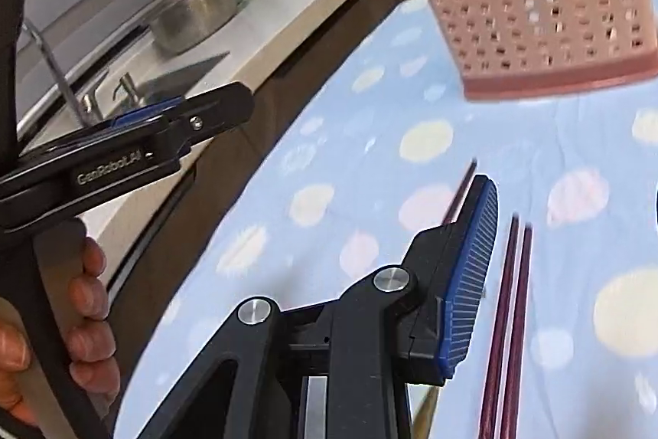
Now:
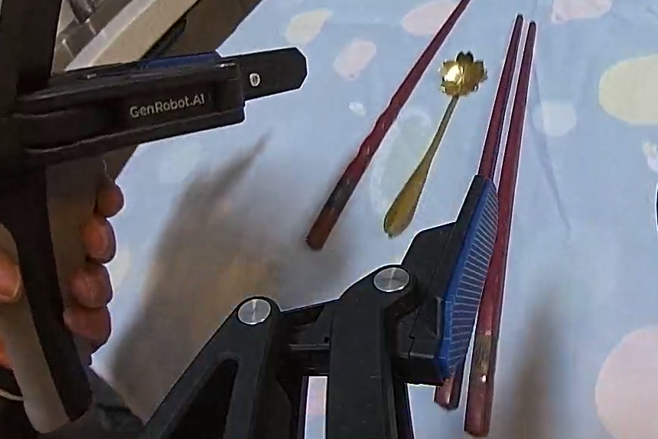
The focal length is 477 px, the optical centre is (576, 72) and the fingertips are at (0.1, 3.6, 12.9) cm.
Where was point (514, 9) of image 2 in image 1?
[510, 205]
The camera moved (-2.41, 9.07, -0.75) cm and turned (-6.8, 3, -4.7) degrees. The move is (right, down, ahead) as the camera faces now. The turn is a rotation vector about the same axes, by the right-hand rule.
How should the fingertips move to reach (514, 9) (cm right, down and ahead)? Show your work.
Same point in image 1: (510, 205)
Lens distortion: small
Corrected for the turn = (510, 205) rotated by (6.8, -3, 4.7) degrees = (478, 140)
Disparity in y = 140 - 9 = 131 px
Pixels from centre = 140 - 72 = 68 px
Depth = (focal length · move down - pixels from centre · move ahead) / disparity = (477 · 9.07 - 68 · (-0.75)) / 131 = (4326.39 - (-51)) / 131 = 4377.39 / 131 = 33.4 cm
Right of the camera = (x - centre x) · depth / focal length = (514 - 576) · 33.4 / 477 = -4.3 cm
Down from the camera = (y - centre y) · depth / focal length = (9 - 72) · 33.4 / 477 = -4.4 cm
From the fingertips = (right, down, depth) - fingertips = (-4.3, -4.4, 33.4) - (0.1, 3.6, 12.9) = (-4.4, -8.0, 20.5) cm
Would closing now pinch that exact spot? no
